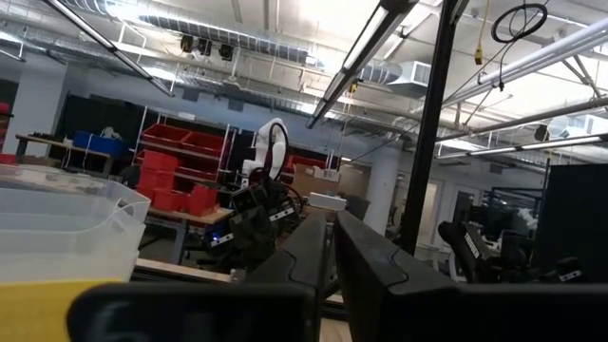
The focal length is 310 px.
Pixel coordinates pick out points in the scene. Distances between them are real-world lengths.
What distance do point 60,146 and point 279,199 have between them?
14.641ft

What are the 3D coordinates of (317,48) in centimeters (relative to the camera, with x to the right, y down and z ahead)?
(15.3, -164.3, 402.7)

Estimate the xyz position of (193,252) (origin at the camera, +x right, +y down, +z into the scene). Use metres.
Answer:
(-1.325, 0.918, 3.601)

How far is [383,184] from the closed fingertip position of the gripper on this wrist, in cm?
572.5

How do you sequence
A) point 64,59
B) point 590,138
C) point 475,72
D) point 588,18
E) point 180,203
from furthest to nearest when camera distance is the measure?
point 64,59
point 590,138
point 475,72
point 588,18
point 180,203

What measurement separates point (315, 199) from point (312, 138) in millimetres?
3172

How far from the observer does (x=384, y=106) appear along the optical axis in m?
5.190

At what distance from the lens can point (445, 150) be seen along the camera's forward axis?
18.151 ft

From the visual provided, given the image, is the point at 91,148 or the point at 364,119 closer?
the point at 91,148

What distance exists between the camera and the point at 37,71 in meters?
4.508

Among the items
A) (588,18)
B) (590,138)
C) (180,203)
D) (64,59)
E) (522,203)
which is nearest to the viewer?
(180,203)

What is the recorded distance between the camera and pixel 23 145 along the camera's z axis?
149.07 inches

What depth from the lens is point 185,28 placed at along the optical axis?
3.846 metres

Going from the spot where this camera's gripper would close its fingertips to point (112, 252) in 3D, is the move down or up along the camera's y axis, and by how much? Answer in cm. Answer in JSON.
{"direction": "down", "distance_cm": 4.7}

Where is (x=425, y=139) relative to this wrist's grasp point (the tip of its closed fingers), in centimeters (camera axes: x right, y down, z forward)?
(29.9, -11.0, 68.9)

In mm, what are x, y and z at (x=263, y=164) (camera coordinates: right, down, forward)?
(-327, -72, 2376)

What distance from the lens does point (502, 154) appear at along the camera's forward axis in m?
5.394

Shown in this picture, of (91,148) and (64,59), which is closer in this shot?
(91,148)

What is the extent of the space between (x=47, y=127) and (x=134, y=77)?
1.421 metres

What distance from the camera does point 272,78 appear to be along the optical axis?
16.058 feet

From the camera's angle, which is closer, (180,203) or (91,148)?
(180,203)

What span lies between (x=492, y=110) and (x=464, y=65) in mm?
1450

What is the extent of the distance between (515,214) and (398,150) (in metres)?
2.207

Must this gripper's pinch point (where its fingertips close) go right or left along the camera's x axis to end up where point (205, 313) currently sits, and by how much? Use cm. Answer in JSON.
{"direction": "left", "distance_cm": 2.1}

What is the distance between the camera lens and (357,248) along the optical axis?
3.08 inches

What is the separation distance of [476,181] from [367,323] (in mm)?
6145

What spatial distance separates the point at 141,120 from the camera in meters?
4.475
